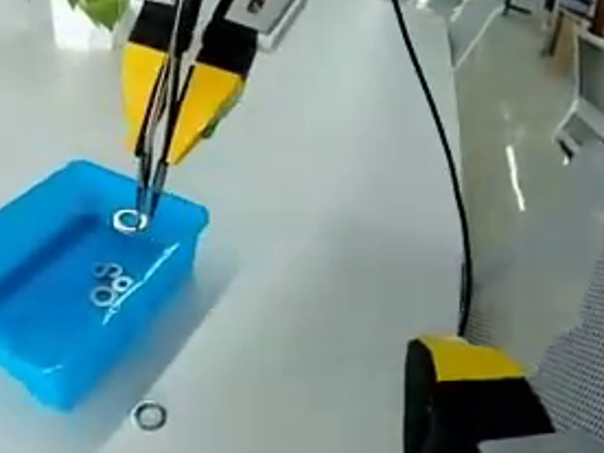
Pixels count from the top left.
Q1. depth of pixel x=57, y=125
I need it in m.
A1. about 0.461m

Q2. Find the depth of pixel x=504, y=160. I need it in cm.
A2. about 251.6cm

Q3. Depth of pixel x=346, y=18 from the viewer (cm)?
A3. about 118.1cm

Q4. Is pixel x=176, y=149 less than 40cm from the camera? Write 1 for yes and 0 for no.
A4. 1

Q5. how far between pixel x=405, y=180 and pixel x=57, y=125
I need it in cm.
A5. about 40.2cm

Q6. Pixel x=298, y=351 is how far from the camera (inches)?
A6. about 12.1in

